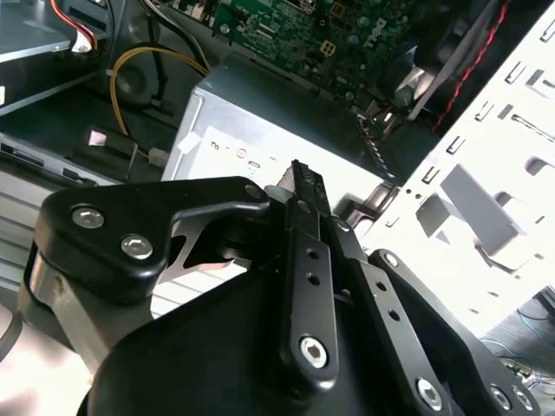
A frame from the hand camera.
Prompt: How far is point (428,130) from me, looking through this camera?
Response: The camera is 21.2 centimeters from point (428,130).

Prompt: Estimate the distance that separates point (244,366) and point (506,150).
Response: They're about 40.1 centimeters apart.

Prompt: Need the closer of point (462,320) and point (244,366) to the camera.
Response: Point (244,366) is nearer the lens.

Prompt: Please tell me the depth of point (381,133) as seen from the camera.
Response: It's 29.3 centimeters away.

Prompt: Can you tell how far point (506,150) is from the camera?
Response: Depth: 36.4 centimeters.

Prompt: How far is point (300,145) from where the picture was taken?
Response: 21.2 centimeters, roughly.

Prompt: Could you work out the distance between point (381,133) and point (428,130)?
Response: roughly 8.3 centimeters

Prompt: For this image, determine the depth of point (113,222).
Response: Roughly 7.8 centimeters.

